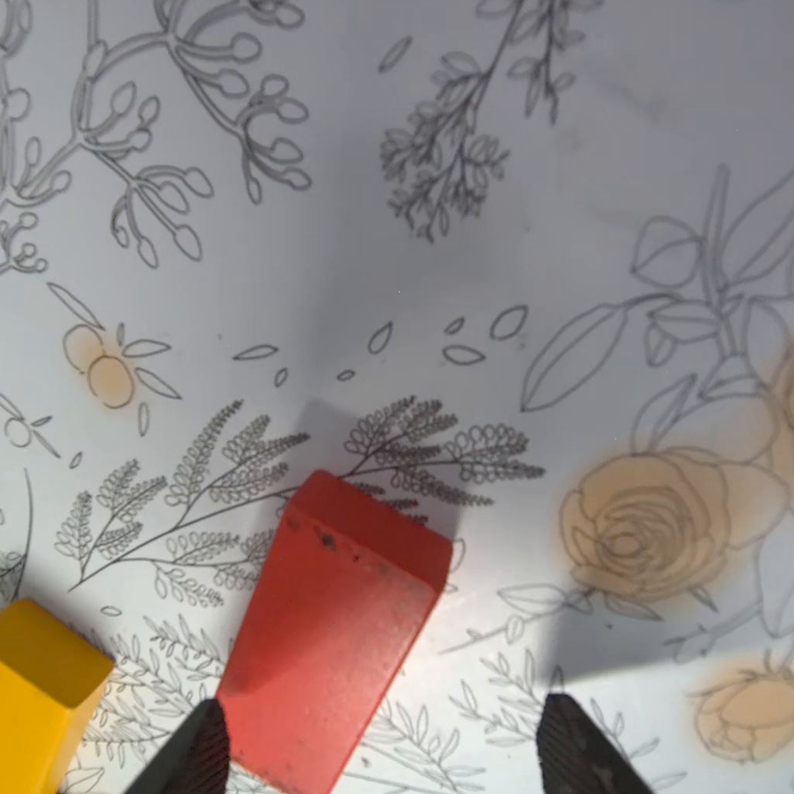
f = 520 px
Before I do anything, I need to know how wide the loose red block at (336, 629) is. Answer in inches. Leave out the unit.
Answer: 1.1
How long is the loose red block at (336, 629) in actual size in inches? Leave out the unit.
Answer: 2.3
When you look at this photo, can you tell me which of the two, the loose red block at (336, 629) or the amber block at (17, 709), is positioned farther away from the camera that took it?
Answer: amber block
